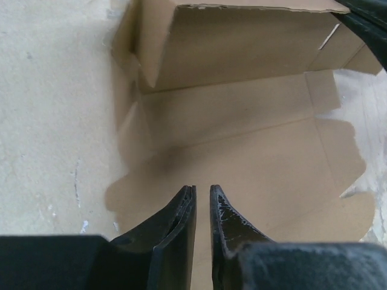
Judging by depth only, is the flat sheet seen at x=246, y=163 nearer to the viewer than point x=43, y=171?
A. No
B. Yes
A
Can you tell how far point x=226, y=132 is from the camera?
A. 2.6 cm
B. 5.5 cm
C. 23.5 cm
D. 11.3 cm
C
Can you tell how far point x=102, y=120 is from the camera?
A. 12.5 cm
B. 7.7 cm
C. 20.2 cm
C
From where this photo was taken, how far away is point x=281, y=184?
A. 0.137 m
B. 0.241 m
B
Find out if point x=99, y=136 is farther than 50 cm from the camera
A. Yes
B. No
B
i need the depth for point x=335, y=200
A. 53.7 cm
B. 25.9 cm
B
